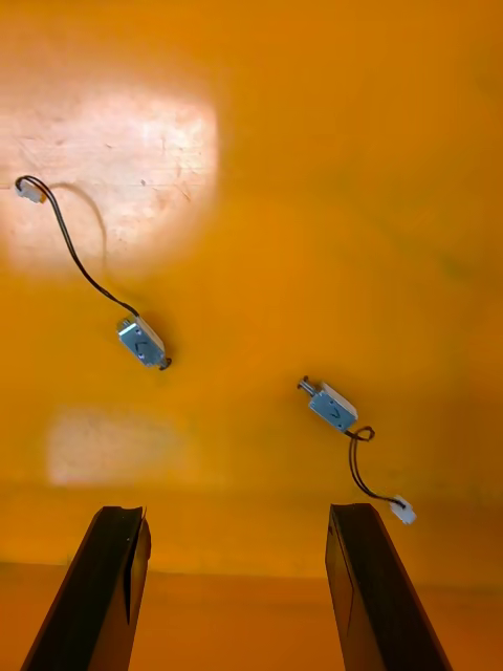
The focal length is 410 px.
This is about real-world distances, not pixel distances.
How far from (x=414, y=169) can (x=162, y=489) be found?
0.612ft

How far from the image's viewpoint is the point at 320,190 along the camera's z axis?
0.544ft

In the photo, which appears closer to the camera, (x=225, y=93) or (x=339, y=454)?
(x=225, y=93)

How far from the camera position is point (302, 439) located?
19.6 centimetres

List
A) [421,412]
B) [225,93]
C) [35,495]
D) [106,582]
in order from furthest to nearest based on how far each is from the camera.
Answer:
[35,495], [421,412], [225,93], [106,582]

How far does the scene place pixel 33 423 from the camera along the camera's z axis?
0.661ft

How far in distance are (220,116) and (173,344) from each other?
0.10 m

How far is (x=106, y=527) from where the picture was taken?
91 millimetres

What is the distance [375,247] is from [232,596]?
18.9cm

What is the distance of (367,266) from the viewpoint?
0.567ft

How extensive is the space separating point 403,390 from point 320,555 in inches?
3.94

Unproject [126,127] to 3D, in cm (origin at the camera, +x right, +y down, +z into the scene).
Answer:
(-4.6, -7.9, 16.3)

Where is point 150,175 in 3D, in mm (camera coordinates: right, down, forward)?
(-37, -61, 167)

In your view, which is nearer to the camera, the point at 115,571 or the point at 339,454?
the point at 115,571

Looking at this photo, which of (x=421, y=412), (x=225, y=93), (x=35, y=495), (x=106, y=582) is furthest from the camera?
(x=35, y=495)

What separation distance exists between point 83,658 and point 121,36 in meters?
0.19

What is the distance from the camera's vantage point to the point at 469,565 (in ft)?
0.69

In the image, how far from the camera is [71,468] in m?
0.21

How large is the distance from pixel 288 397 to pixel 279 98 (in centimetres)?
12.6

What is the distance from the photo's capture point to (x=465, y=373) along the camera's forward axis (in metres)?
0.18

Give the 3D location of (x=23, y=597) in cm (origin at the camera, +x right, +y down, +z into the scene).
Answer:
(-11.4, 14.2, 21.3)

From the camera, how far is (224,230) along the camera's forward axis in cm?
17.2
